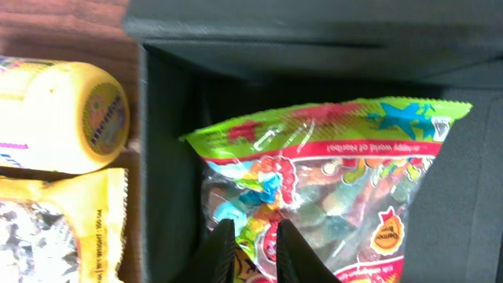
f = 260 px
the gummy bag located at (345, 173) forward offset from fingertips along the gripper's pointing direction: 4.0 cm
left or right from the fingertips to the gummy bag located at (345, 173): right
